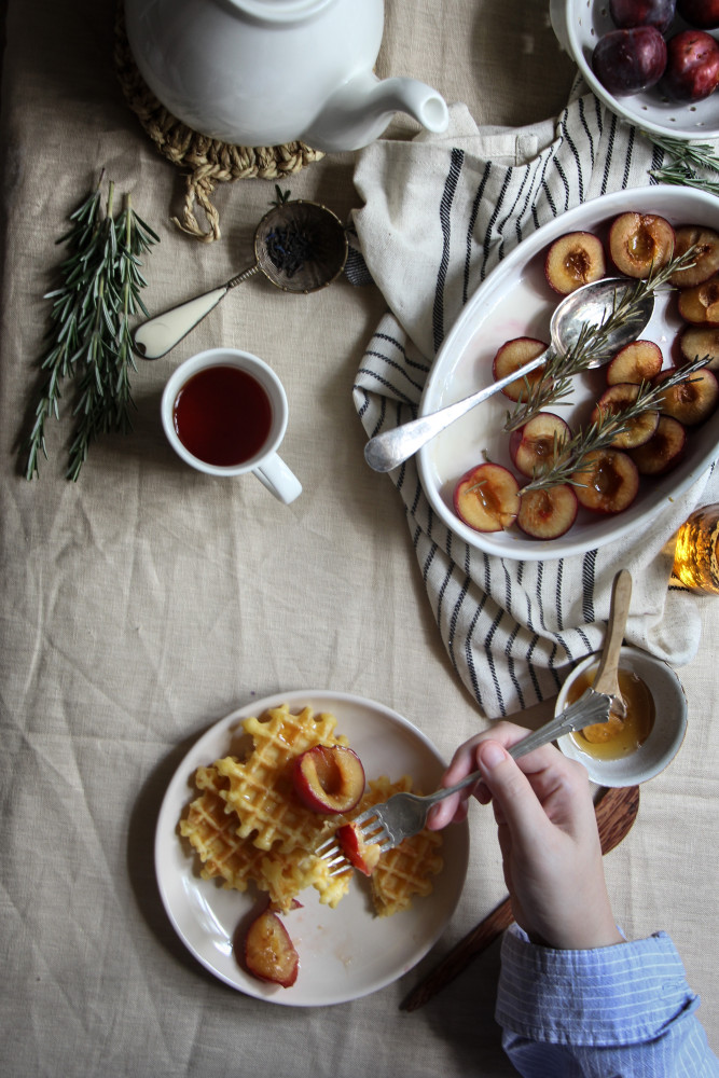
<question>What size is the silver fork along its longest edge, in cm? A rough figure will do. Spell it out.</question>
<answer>Twenty-one centimetres</answer>
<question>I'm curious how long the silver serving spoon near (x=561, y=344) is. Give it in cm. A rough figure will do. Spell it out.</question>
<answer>Twenty-one centimetres</answer>
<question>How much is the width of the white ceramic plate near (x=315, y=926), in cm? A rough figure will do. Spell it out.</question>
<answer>Twenty centimetres</answer>
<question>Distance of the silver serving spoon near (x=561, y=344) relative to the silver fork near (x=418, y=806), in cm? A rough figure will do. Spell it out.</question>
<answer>Thirty-one centimetres</answer>
